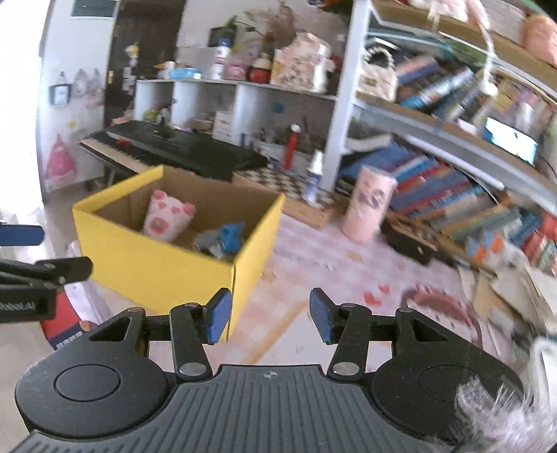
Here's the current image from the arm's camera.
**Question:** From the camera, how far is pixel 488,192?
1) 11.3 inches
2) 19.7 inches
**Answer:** 2

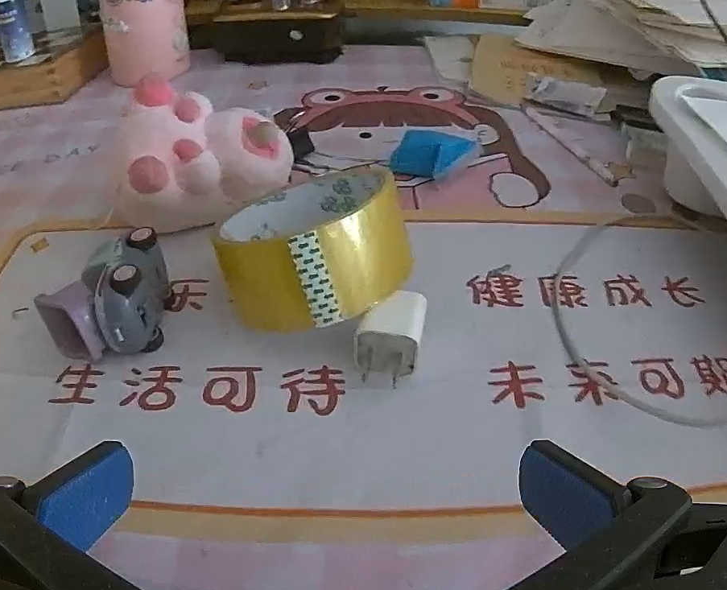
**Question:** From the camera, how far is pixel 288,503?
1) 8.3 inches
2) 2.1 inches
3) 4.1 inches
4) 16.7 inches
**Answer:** 1

